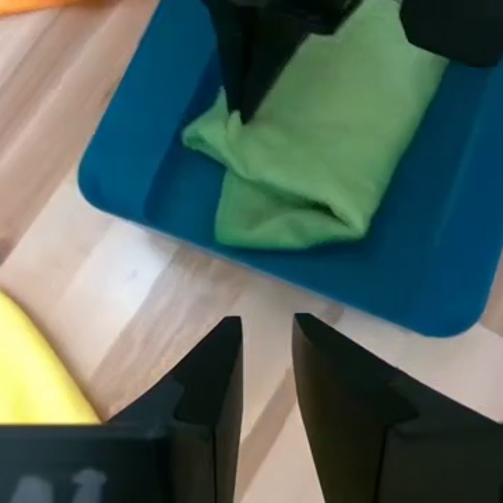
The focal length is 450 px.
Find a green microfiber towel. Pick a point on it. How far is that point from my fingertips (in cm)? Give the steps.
Where the fingertips would meet: at (264, 335), depth ~ 11.0 cm
Green microfiber towel: at (312, 155), depth ~ 23.7 cm
Ahead = object depth - fingertip depth = 23.7 - 11.0 = 12.7 cm
Right of the fingertips ~ 3.7 cm
Down from the fingertips ~ -7.2 cm
Distance = sqrt(ahead**2 + right**2 + down**2) = sqrt(12.7**2 + 3.7**2 + (-7.2)**2) = 15.1 cm
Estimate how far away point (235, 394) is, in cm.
7.7
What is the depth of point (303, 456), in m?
0.24
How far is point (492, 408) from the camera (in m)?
0.23
